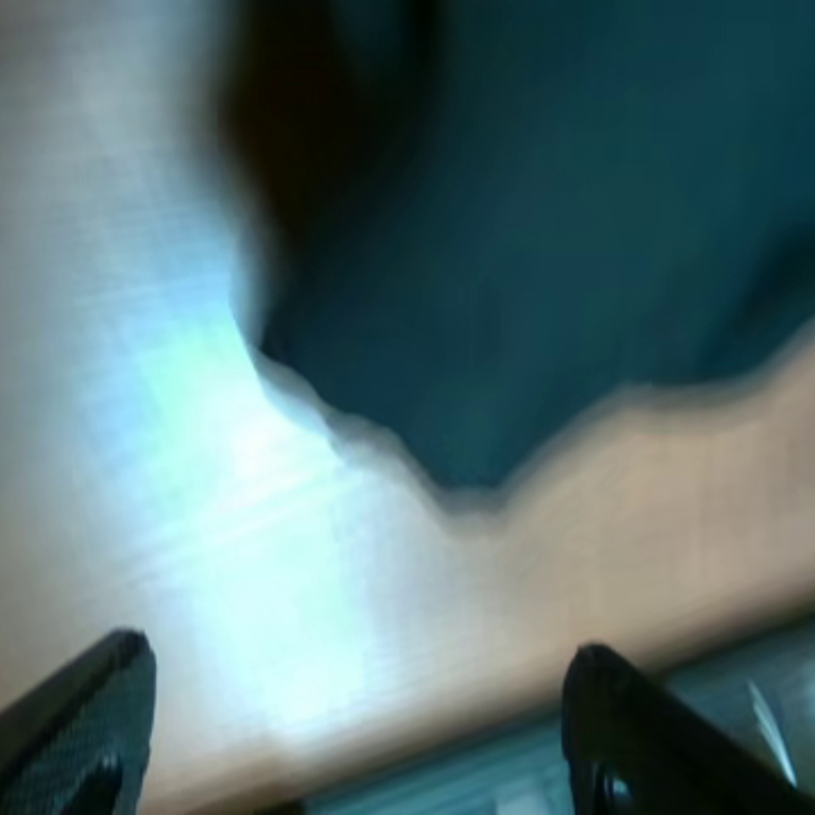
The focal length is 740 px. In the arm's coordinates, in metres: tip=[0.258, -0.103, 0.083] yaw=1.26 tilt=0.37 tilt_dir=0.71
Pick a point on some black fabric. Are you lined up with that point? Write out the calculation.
Black fabric: pixel (666, 161)
Where the gripper would land: (229, 315)
Error right in the picture ≈ 0.112 m
Error up in the picture ≈ 0.023 m
Picture right, in the arm's axes = (cos(yaw), sin(yaw)) = (cos(1.26), sin(1.26)) = (0.306, 0.952)
Picture up, in the arm's axes = (-sin(yaw), cos(yaw)) = (-0.952, 0.306)
Move = error right × picture right + error up × picture up = 0.112 × (0.306, 0.952) + 0.023 × (-0.952, 0.306) = (0.012, 0.114) m
Goal = tip + move = (0.258, -0.103) + (0.012, 0.114) = (0.270, 0.011) m
Length of the move = √(0.012² + 0.114²) = 0.115 m
Lined up (within 0.02 m)? 0.115 ≥ 0.02, so no
